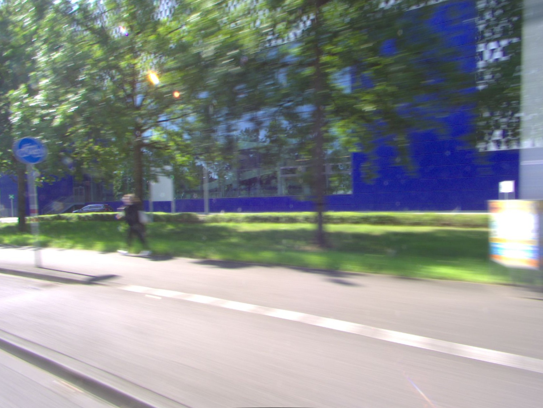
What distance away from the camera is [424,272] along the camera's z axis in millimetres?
5826

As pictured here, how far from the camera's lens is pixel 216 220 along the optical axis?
2178cm

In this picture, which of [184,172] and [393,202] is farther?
[393,202]

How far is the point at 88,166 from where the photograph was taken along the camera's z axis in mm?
22738

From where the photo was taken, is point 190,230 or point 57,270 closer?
point 57,270

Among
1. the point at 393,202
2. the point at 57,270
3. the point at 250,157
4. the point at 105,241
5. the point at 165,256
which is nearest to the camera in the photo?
the point at 57,270

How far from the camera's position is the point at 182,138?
17102 millimetres

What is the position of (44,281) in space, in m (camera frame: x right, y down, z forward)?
(-4.68, 1.53, 6.88)

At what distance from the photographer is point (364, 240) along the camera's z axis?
500 inches

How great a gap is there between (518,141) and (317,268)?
8.65 meters

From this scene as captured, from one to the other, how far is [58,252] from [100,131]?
11.3 metres

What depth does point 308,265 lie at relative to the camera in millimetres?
6818

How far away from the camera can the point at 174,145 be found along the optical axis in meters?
18.0

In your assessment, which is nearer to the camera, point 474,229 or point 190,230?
point 474,229

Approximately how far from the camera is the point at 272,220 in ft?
64.5

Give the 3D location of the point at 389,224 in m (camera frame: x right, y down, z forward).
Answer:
(5.86, 1.00, 16.53)

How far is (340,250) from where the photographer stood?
971cm

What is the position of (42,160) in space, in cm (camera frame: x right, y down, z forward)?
(-544, -100, 795)

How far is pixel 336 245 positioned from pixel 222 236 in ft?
20.8

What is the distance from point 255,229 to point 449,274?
1261 centimetres

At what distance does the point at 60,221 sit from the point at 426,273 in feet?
94.1

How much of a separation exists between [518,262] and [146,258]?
25.6 feet

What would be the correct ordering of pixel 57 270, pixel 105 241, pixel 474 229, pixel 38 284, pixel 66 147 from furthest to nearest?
pixel 66 147, pixel 474 229, pixel 105 241, pixel 57 270, pixel 38 284
